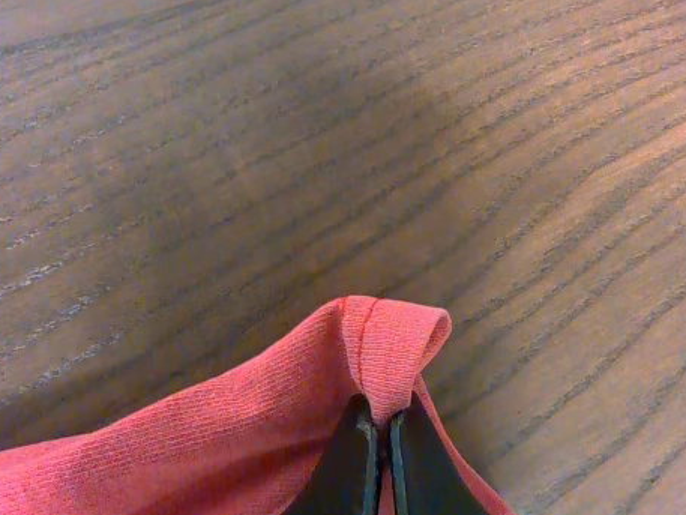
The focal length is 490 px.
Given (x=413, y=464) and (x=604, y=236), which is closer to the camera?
(x=413, y=464)

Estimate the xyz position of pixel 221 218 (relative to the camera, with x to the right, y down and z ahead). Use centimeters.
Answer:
(-2.5, -0.8, 10.2)

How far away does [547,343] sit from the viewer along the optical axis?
4.07 inches

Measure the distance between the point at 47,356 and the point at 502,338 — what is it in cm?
9.1

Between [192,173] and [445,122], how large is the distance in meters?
0.056

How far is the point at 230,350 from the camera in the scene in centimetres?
9.9

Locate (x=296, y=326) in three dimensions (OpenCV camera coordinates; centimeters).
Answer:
(-0.9, 1.4, 9.7)

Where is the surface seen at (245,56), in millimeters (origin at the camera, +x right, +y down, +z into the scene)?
(-21, -44, 107)

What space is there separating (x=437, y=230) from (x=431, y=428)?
0.044 meters

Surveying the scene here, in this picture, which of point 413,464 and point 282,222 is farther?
point 282,222

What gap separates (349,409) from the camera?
0.281ft

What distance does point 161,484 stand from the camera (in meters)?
0.094

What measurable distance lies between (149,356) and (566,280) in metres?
0.089

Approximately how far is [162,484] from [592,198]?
108 millimetres

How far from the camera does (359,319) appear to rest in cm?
9.5

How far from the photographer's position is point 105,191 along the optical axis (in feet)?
0.333

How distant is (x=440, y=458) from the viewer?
66 mm

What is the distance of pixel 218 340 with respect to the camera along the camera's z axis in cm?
9.9

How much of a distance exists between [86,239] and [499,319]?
86 mm

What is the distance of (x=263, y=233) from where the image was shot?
0.336ft
